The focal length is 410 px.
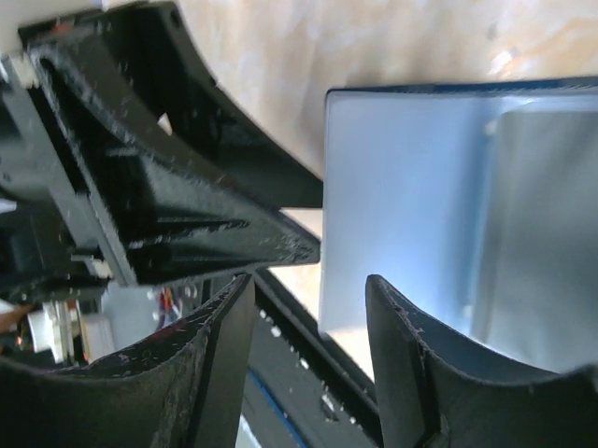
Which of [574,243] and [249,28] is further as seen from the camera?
[249,28]

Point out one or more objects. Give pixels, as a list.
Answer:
- clear sleeves (410, 188)

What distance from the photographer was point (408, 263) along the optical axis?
0.18m

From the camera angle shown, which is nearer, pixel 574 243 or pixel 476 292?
pixel 574 243

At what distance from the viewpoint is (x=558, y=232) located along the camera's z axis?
13.3cm

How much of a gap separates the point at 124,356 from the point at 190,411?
0.02 metres

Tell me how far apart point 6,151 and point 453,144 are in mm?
181

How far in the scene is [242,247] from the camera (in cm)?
17.0

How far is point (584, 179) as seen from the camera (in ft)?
0.41

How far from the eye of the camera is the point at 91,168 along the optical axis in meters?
0.15

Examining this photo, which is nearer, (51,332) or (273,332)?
(273,332)

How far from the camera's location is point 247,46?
0.878 ft

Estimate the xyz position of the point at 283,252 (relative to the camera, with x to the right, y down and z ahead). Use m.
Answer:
(-0.006, 0.012, 0.169)

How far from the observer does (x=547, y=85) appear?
0.13 metres

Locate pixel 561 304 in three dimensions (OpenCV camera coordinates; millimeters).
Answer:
(92, 28, 136)

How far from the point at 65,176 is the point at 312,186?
0.11 meters

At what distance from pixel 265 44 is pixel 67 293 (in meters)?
0.27

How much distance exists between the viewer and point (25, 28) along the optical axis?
0.438 ft
